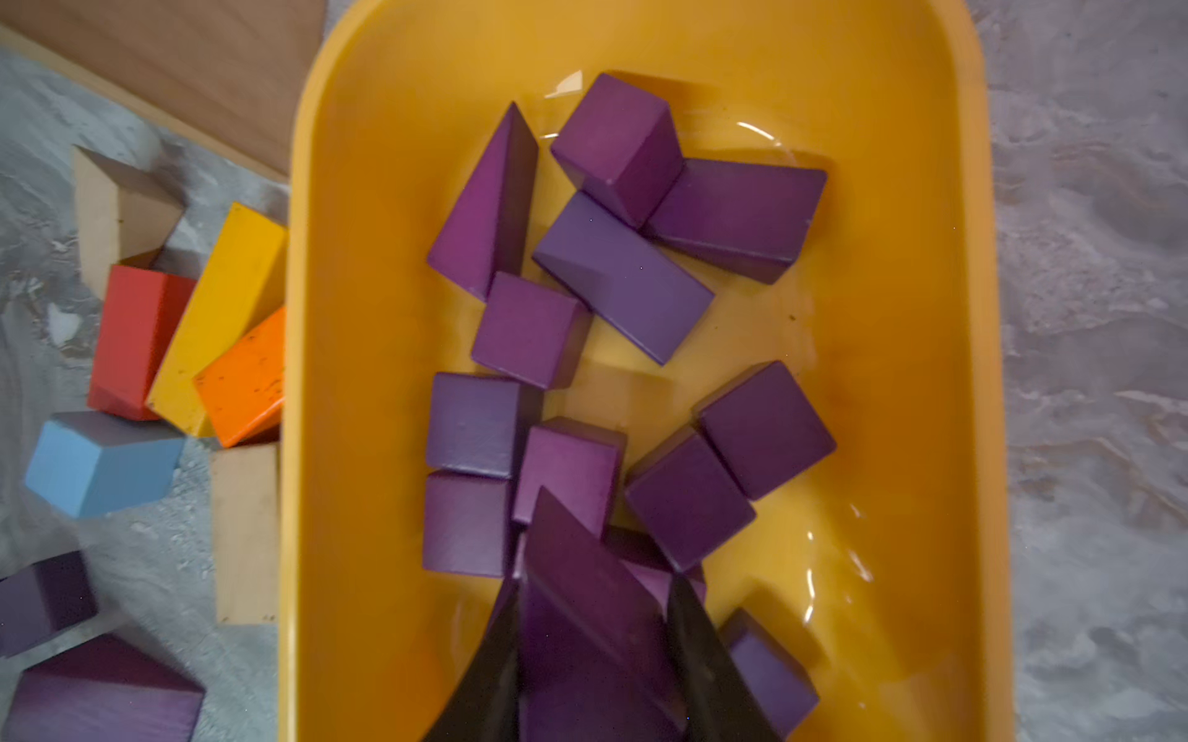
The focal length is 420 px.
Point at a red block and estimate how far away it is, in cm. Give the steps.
Location: (146, 295)
Edge pixels: (115, 415), (154, 272)
Size in pixels = √((154 - 115)² + (415 - 272)²) = 148 px
Actual size ≈ 6.0 cm
Distance from the camera = focal length × actual size / size in pixels = 420 × 6.0 / 148 = 17.0 cm
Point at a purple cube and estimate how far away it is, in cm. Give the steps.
Location: (761, 423)
Edge pixels: (721, 456), (807, 399)
Size in pixels = √((807 - 721)² + (456 - 399)²) = 103 px
Actual size ≈ 2.9 cm
Distance from the camera = focal length × actual size / size in pixels = 420 × 2.9 / 103 = 11.8 cm
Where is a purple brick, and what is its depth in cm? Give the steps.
Location: (480, 240)
Edge pixels: (466, 184), (527, 218)
Size in pixels = √((527 - 466)² + (218 - 184)²) = 70 px
Actual size ≈ 2.4 cm
Distance from the camera = focal length × actual size / size in pixels = 420 × 2.4 / 70 = 14.4 cm
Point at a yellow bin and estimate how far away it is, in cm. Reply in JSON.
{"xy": [868, 565], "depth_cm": 12.2}
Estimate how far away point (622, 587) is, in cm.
8.4
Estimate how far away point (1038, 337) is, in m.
0.141
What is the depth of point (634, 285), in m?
0.143
